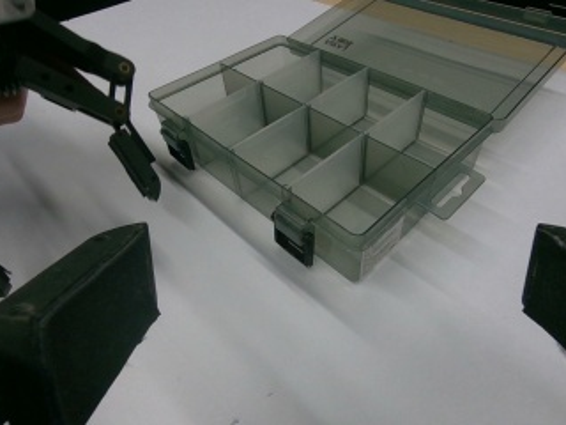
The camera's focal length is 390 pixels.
Operator: Find the distance between the point at (0, 190) and the camera. [centimeters]
Robot: 28.6 cm
Operator: Find the distance between the point at (317, 61) and the camera. [centimeters]
Robot: 30.5 cm
Operator: Find the distance between the point at (480, 66) and the camera. [centimeters]
Robot: 34.2 cm
Operator: Find the distance between the point at (16, 78) and the camera. [centimeters]
Robot: 18.0 cm
Operator: Find the distance between the point at (439, 188) and the camera. [centimeters]
Robot: 19.8 cm
Operator: Find the distance between the point at (550, 91) and the camera. [centimeters]
Robot: 30.6 cm
